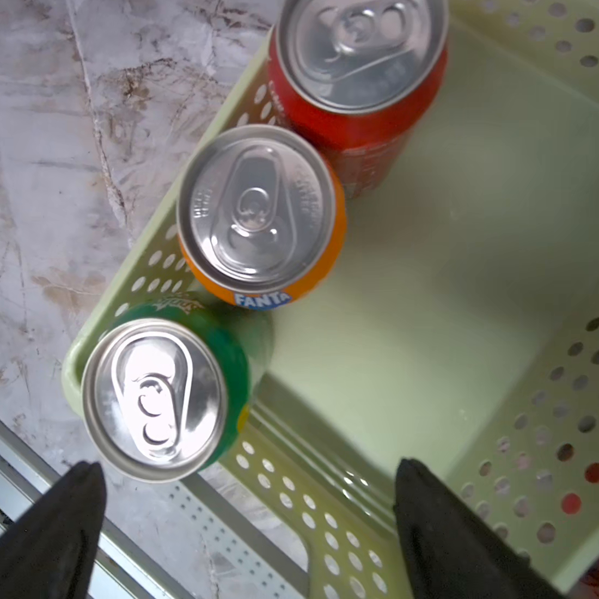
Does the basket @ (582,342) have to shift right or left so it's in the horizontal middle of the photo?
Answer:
left
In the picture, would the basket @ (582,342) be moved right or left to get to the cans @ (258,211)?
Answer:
left
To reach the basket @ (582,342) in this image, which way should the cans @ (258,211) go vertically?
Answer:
down
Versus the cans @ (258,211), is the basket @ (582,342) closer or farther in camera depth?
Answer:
farther
